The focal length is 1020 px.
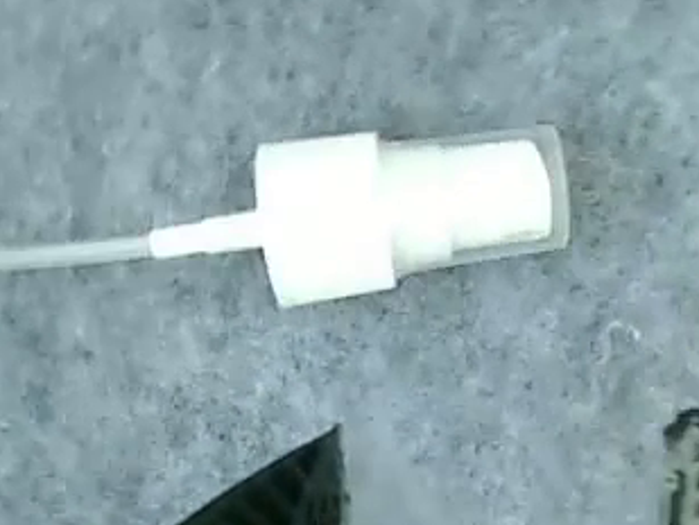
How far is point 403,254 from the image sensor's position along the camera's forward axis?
14.0cm

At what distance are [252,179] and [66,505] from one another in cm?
6.9

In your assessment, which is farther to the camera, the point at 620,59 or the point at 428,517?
the point at 428,517

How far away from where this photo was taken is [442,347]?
16.1cm

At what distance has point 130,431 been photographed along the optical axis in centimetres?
17.1

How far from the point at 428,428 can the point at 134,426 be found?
0.049 meters

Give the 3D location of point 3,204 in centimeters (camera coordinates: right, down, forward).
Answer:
(-5.2, -0.9, 15.8)

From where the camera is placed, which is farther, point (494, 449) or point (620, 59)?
point (494, 449)

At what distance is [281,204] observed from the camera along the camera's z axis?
0.450ft

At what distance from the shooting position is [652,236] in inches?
5.99

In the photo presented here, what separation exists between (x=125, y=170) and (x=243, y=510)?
0.203 ft

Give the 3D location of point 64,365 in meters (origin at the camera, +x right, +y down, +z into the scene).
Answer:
(-0.046, 0.017, 0.167)

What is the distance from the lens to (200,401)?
0.552 feet

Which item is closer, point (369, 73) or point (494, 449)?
point (369, 73)

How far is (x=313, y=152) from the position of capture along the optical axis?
13.9 centimetres

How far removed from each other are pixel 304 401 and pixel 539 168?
5.6 centimetres

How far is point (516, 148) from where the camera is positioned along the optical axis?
14.1 cm

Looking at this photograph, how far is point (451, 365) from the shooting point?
16.2 cm

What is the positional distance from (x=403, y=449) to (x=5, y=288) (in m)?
0.069

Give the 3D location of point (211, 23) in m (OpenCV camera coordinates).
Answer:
(-0.019, -0.033, 0.146)
